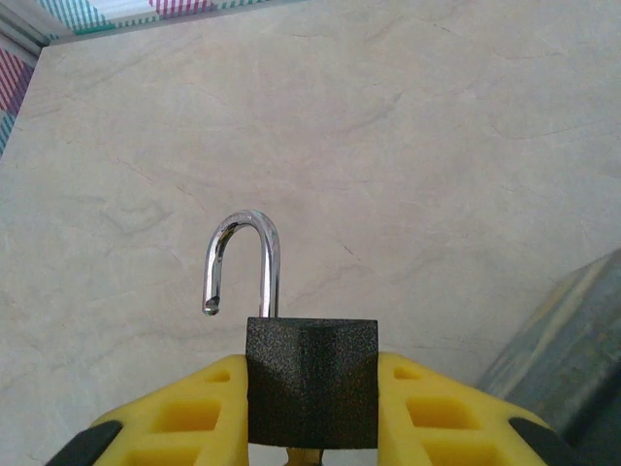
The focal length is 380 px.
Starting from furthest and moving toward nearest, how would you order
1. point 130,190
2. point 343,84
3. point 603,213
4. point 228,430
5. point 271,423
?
point 130,190
point 343,84
point 603,213
point 271,423
point 228,430

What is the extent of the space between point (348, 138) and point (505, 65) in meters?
0.132

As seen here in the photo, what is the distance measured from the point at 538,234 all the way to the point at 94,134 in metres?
0.476

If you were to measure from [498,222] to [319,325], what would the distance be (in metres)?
0.220

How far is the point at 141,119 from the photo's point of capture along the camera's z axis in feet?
1.426

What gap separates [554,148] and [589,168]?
0.025 m

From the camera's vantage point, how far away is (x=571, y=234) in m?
0.247

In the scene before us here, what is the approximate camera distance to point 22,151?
1.663ft

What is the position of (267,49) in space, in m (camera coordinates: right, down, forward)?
(-0.040, -0.191, 0.392)

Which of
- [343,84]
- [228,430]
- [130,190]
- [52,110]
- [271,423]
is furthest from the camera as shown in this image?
[52,110]

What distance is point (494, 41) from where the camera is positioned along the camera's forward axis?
302 mm

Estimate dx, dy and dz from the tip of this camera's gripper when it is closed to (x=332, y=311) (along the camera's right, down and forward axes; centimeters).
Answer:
(1.9, 2.4, 19.9)

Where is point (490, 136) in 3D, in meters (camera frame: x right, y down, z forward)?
(0.138, -0.073, 0.283)

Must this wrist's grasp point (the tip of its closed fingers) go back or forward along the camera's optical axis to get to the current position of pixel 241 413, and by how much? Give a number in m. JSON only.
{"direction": "back", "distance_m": 0.026}

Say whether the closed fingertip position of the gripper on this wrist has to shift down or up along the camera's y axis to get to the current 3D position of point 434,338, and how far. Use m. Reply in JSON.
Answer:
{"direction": "down", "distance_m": 0.036}

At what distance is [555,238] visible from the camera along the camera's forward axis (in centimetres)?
25.0

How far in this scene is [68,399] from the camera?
36.5 cm

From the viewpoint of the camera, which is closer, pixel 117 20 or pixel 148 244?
pixel 148 244

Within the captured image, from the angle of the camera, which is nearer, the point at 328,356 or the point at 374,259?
the point at 328,356

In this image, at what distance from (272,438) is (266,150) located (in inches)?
11.77

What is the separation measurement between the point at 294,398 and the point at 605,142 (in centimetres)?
28.2

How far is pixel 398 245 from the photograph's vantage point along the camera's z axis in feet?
0.942

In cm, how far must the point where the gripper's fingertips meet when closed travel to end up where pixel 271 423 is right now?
1.4

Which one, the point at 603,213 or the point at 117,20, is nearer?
the point at 603,213

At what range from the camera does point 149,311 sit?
0.357 metres

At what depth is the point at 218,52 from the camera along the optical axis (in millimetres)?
417

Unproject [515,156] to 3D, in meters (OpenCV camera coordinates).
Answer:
(0.151, -0.056, 0.272)
